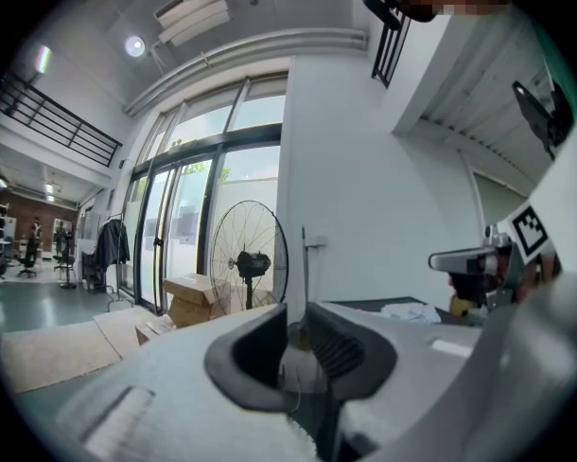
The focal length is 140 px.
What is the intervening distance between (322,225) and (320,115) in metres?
1.174

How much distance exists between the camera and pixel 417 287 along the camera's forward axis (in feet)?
2.987

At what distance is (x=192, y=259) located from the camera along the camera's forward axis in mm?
1581

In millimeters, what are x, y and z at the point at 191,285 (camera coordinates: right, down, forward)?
(-810, 452, 1012)

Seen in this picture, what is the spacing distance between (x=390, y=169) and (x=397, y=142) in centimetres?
38.1

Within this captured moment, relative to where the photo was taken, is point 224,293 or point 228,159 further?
point 228,159

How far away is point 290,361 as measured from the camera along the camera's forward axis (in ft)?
2.597

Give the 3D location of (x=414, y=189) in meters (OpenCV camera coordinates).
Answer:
(1.139, -0.378, 1.014)

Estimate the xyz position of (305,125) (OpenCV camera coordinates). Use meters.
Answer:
(0.175, -1.068, 1.249)

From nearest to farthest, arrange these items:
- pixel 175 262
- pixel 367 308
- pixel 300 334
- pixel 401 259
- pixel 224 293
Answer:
pixel 367 308
pixel 300 334
pixel 401 259
pixel 224 293
pixel 175 262

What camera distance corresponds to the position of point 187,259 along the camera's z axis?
159.5cm

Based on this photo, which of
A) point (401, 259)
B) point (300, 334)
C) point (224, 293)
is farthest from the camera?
point (224, 293)

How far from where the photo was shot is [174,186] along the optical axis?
179.0cm

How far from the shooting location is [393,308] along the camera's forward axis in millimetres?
524

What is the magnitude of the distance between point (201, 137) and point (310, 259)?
2464 mm

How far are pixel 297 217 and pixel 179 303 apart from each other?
1301mm

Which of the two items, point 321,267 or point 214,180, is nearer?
point 321,267

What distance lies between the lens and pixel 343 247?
41.64 inches

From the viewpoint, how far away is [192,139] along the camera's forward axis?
1.836m

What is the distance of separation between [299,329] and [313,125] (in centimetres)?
178.6

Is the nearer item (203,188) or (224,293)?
(224,293)

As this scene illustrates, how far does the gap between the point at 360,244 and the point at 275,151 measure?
4.696 ft

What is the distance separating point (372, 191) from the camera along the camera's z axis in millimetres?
1075
